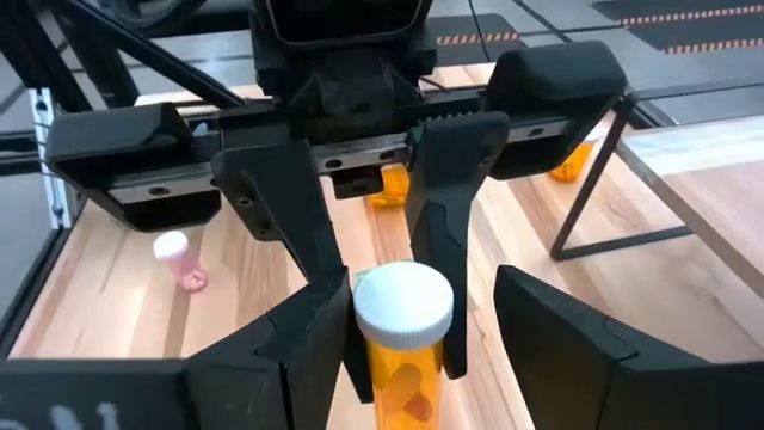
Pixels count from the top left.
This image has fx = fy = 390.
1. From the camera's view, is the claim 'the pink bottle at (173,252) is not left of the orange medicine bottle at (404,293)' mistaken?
yes
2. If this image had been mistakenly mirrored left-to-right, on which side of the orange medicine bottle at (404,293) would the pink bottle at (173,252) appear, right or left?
right
